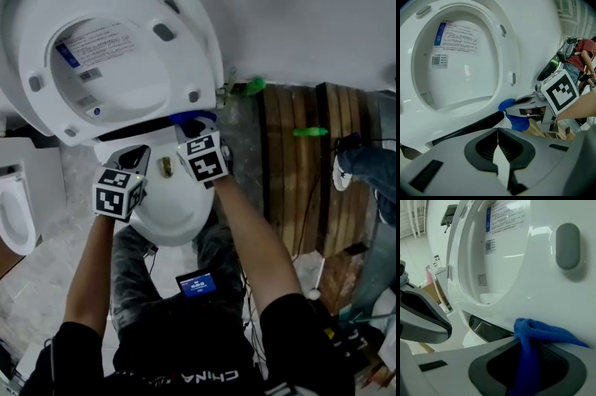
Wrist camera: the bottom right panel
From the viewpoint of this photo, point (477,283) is 0.33 meters away.
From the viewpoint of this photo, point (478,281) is 0.33 meters away.
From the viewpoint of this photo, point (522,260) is 0.18 meters away.
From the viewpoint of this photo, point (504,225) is 0.19 meters away.
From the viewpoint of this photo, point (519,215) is 0.15 meters away.
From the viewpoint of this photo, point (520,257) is 0.18 meters away.
